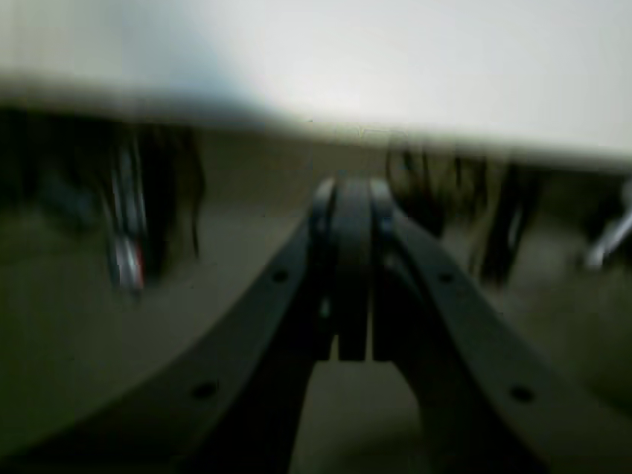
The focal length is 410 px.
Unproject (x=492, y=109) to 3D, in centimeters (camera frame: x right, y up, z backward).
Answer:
(11.4, 8.2, -25.3)

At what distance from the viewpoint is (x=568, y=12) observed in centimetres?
24.5

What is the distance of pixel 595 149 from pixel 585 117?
0.92 inches

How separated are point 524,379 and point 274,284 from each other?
0.155 ft

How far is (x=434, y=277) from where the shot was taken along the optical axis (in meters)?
0.079

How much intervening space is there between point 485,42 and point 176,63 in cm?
18.2

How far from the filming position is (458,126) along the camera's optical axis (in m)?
0.253

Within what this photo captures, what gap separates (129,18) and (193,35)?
0.032 meters

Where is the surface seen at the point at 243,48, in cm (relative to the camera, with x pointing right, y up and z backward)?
(-4.0, 10.5, -23.7)

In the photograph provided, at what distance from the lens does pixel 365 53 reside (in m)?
0.241

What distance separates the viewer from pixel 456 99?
0.820 ft

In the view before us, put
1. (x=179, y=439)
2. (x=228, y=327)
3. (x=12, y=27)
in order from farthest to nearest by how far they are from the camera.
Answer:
1. (x=12, y=27)
2. (x=228, y=327)
3. (x=179, y=439)

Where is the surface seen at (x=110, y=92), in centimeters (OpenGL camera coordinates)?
(-10.9, 7.7, -23.4)

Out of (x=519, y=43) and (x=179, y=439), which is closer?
(x=179, y=439)

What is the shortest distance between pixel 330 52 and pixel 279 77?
0.033m

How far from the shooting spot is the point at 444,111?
9.87 inches

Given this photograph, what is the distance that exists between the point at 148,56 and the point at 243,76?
0.050m

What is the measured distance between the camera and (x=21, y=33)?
225 mm

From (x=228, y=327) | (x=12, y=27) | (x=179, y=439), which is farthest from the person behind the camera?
(x=12, y=27)

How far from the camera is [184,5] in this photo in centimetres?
23.1

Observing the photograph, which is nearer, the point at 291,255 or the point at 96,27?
the point at 291,255

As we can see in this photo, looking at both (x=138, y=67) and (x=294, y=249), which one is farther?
(x=138, y=67)

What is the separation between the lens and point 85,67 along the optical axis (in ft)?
0.755
